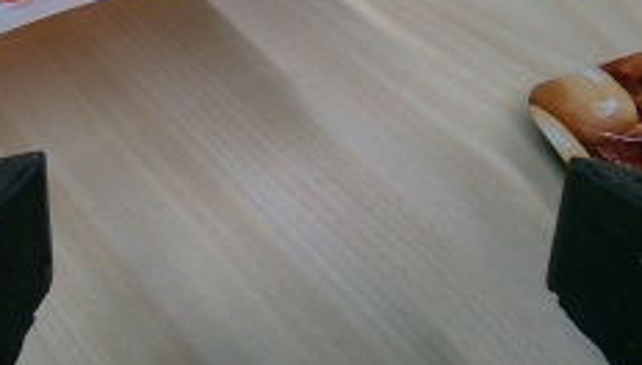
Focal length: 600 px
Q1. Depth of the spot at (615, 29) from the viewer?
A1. About 176 mm.

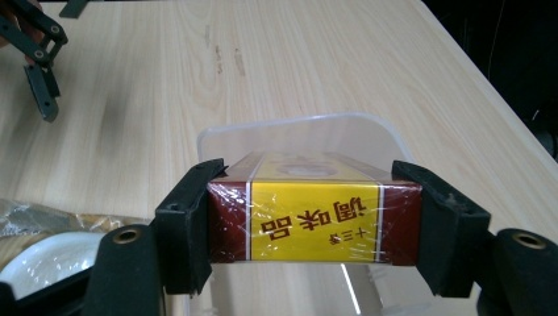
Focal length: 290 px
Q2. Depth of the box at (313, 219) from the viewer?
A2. About 74 mm.

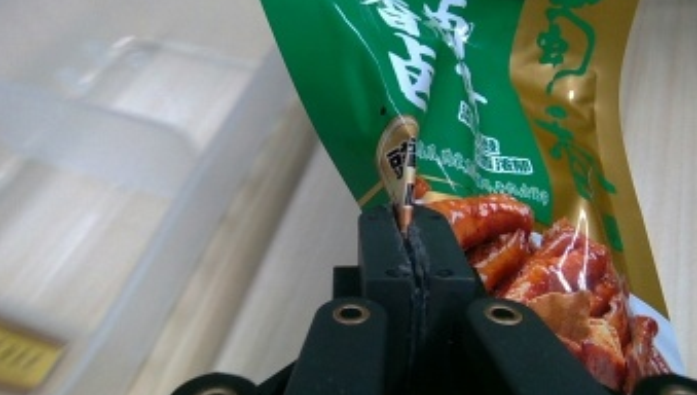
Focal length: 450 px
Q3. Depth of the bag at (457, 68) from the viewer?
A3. About 138 mm.

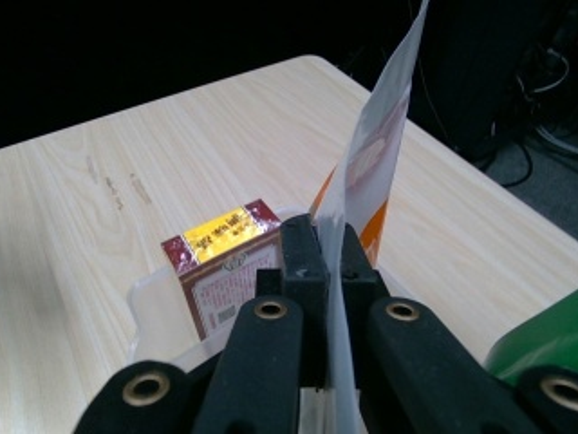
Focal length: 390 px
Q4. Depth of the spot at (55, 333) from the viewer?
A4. About 289 mm.

